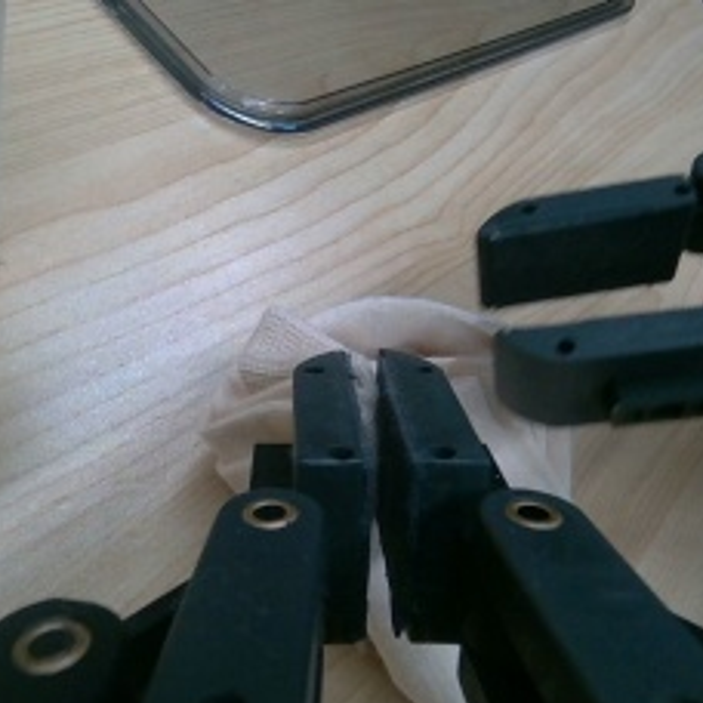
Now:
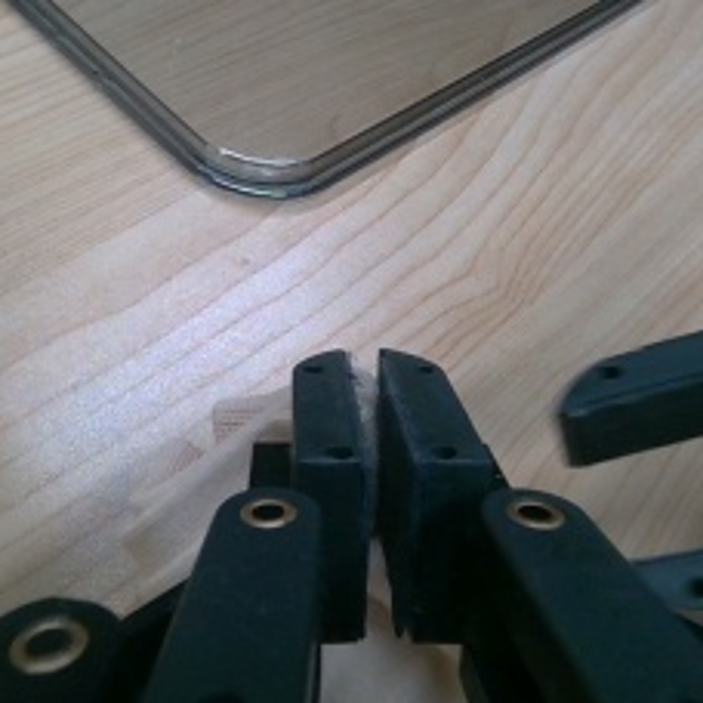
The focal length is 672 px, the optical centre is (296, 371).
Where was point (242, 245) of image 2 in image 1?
[235, 166]
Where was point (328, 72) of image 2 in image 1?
[322, 35]
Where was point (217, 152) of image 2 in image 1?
[219, 84]
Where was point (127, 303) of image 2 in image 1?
[128, 198]
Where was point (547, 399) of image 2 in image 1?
[495, 332]
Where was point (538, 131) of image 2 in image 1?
[504, 114]
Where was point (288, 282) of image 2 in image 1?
[274, 203]
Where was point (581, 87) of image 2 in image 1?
[544, 86]
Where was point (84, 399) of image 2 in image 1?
[84, 271]
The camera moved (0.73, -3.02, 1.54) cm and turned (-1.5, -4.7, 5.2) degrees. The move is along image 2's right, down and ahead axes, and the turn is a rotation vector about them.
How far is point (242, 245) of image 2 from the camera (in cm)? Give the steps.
In image 1: (235, 166)
Lens distortion: small
With the camera's turn undone = (235, 166) rotated by (1.5, 4.7, -5.2) degrees = (271, 152)
Disparity in y = 152 − 245 = -93 px
Pixels from centre = 152 − 371 = -219 px
Depth = (focal length × move down − pixels from centre × move ahead) / disparity = (672 × (-3.02) − (-219) × 1.54) / (-93) = (-2029.44 − (-337.26)) / (-93) = -1692.18 / (-93) = 18.2 cm
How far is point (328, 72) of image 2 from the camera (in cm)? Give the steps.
In image 1: (322, 35)
Lens distortion: small
With the camera's turn undone = (322, 35) rotated by (1.5, 4.7, -5.2) degrees = (346, 8)
Disparity in y = 8 − 72 = -64 px
Pixels from centre = 8 − 371 = -363 px
Depth = (focal length × move down − pixels from centre × move ahead) / disparity = (672 × (-3.02) − (-363) × 1.54) / (-64) = (-2029.44 − (-559.02)) / (-64) = -1470.42 / (-64) = 23.0 cm
